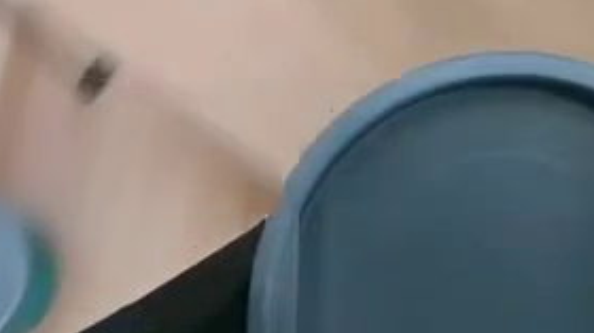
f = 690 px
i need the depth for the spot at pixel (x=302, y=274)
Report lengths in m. around 0.089 m
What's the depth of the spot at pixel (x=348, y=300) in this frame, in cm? around 8.9 cm
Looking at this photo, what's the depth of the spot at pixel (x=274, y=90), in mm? around 195 mm
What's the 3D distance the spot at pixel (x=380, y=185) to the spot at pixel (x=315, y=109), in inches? around 4.2 in
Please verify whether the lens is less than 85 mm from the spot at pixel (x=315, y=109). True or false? false
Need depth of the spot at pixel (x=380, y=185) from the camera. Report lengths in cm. around 8.8 cm
